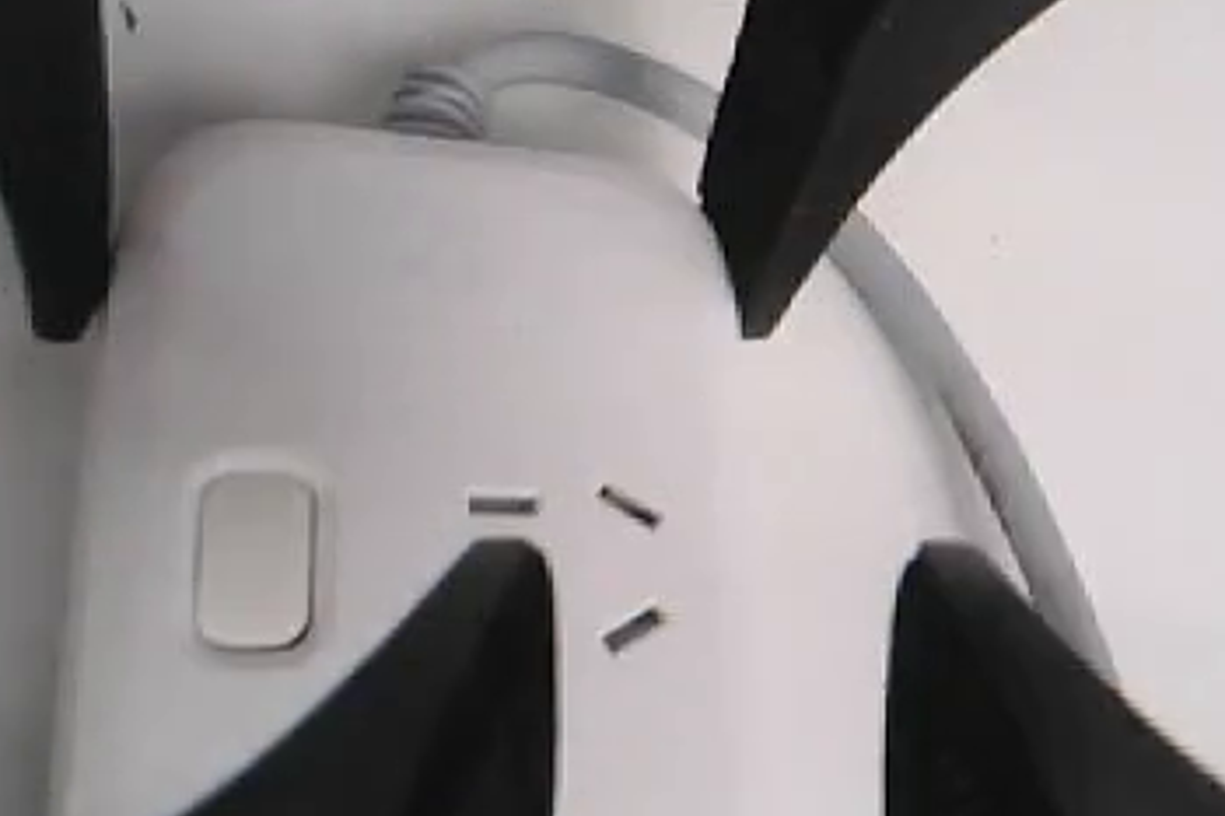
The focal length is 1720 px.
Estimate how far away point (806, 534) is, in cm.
22.8
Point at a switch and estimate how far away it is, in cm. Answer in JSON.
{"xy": [253, 562], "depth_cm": 17.2}
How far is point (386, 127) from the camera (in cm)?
20.8
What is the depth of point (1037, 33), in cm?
27.7
